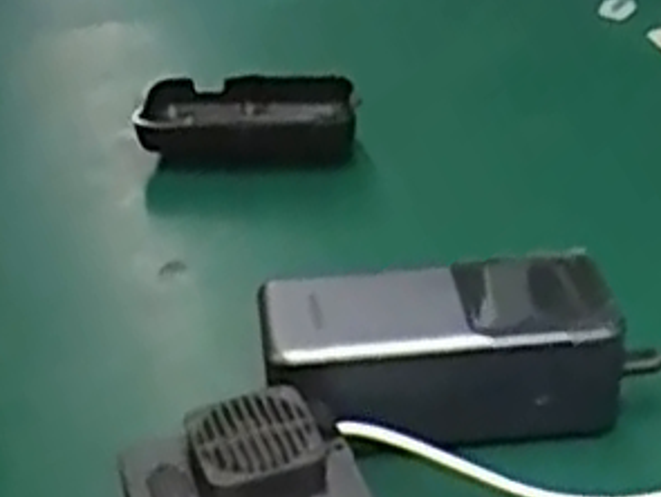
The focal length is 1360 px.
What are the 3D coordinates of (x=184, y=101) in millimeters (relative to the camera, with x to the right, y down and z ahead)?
(-77, -77, 714)

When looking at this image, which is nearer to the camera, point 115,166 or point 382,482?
point 382,482

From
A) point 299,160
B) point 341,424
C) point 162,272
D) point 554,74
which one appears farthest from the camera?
point 554,74

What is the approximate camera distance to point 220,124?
70.7 centimetres

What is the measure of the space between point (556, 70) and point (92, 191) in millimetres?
272

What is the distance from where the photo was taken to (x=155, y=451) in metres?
0.469

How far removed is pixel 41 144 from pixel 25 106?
1.94 inches

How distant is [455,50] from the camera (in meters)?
0.794

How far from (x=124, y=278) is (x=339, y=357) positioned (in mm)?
163

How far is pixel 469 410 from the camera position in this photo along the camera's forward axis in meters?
0.499

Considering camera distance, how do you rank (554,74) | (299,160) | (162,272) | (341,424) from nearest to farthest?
1. (341,424)
2. (162,272)
3. (299,160)
4. (554,74)

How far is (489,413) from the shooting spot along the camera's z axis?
50.1 centimetres

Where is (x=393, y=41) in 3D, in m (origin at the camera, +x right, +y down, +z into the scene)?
(0.036, -0.120, 0.798)

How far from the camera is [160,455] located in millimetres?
470

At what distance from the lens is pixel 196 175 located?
691 millimetres

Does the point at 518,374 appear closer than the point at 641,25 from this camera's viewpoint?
Yes

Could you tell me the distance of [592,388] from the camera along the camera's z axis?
1.657 ft

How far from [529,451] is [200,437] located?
131 millimetres

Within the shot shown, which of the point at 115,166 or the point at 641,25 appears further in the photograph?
the point at 641,25

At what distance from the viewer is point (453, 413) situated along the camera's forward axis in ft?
1.637

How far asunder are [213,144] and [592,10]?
259mm

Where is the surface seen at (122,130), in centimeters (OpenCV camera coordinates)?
(-11.2, -6.3, 72.8)

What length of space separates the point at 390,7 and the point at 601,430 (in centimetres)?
38.2
